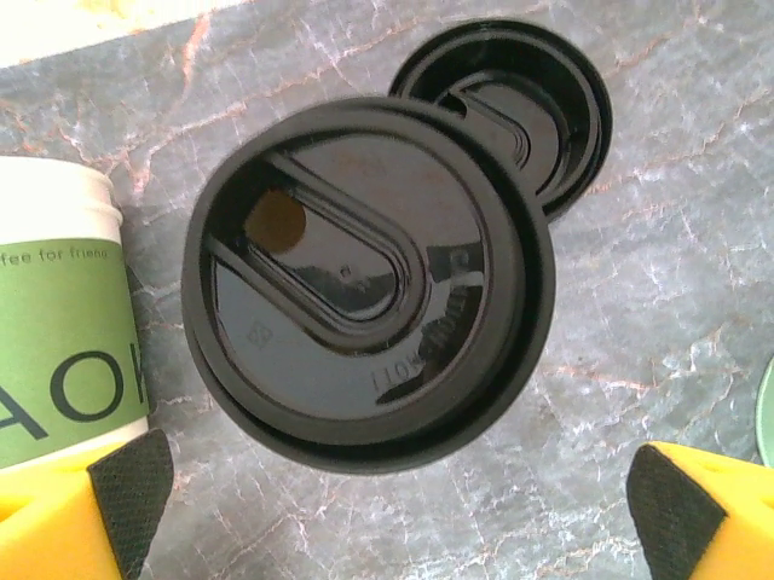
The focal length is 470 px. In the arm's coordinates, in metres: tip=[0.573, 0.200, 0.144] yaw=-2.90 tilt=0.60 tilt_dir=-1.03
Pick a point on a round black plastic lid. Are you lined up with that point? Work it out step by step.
Round black plastic lid: at (363, 284)
Spot straight below the gripper: (400, 455)
Error right in the image ~ -0.007 m
Error up in the image ~ 0.036 m
Image right, in the arm's axes = (cos(yaw), sin(yaw)) = (cos(-2.90), sin(-2.90)) = (-0.971, -0.239)
Image up, in the arm's axes = (-sin(yaw), cos(yaw)) = (0.239, -0.971)
Move = error right * image right + error up * image up = -0.007 * (-0.971, -0.239) + 0.036 * (0.239, -0.971) = (0.015, -0.033) m
Target = tip + move = (0.573, 0.200) + (0.015, -0.033) = (0.588, 0.167) m
Length of the move = sqrt(0.015**2 + (-0.033)**2) = 0.036 m
Lined up (within 0.02 m)? 0.036 >= 0.02, so no
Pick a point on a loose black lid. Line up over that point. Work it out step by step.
Loose black lid: at (520, 103)
Spot straight below the gripper: (400, 455)
Error right in the image ~ 0.035 m
Error up in the image ~ 0.126 m
Image right, in the arm's axes = (cos(yaw), sin(yaw)) = (cos(-2.90), sin(-2.90)) = (-0.971, -0.239)
Image up, in the arm's axes = (-sin(yaw), cos(yaw)) = (0.239, -0.971)
Move = error right * image right + error up * image up = 0.035 * (-0.971, -0.239) + 0.126 * (0.239, -0.971) = (-0.004, -0.131) m
Target = tip + move = (0.573, 0.200) + (-0.004, -0.131) = (0.569, 0.069) m
Length of the move = sqrt((-0.004)**2 + (-0.131)**2) = 0.131 m
Lined up already (within 0.02 m)? 0.131 >= 0.02, so no
